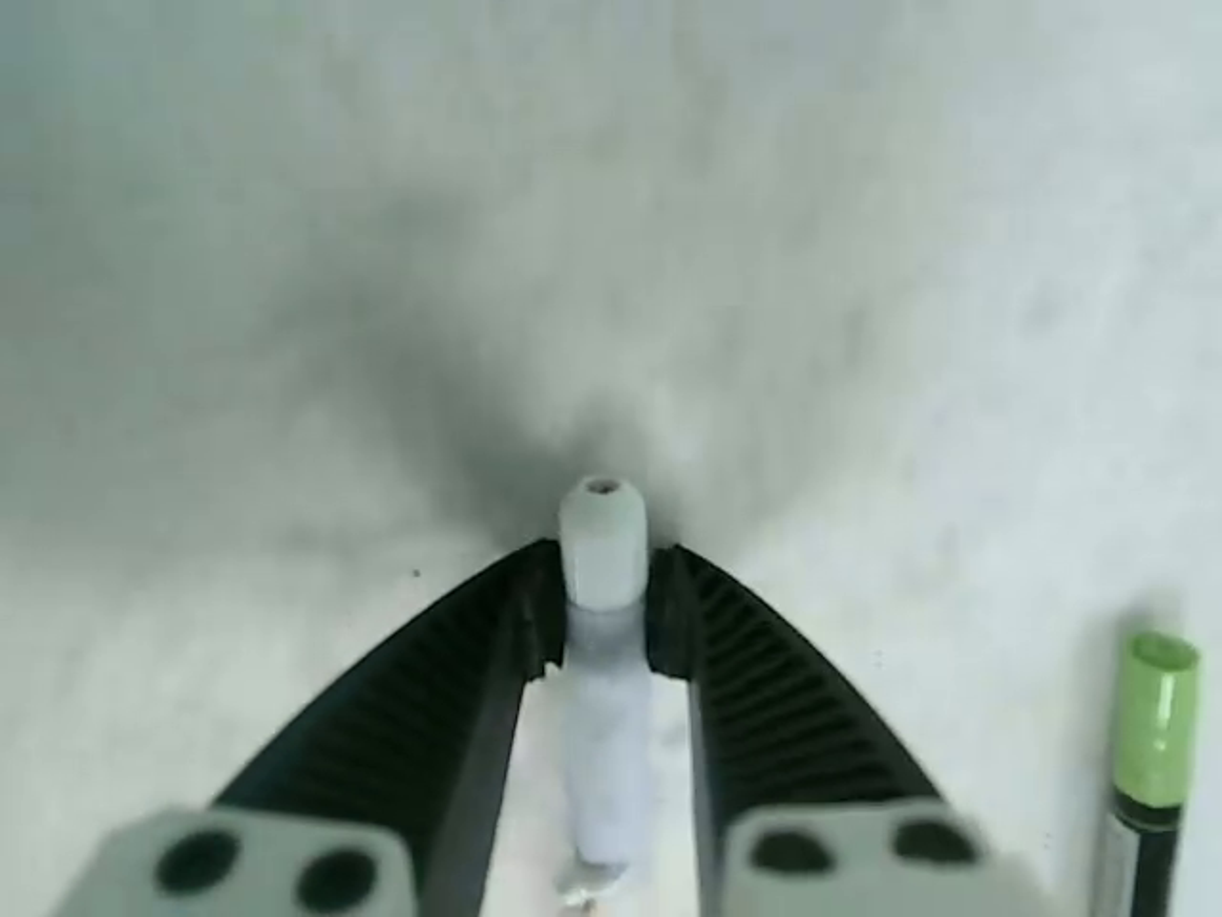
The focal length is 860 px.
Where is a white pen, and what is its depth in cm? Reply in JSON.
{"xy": [604, 526], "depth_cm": 12.3}
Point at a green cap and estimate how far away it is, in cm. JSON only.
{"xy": [1154, 734], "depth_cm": 15.3}
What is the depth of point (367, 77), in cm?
11.3
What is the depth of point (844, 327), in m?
0.129
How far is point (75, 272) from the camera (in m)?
0.122
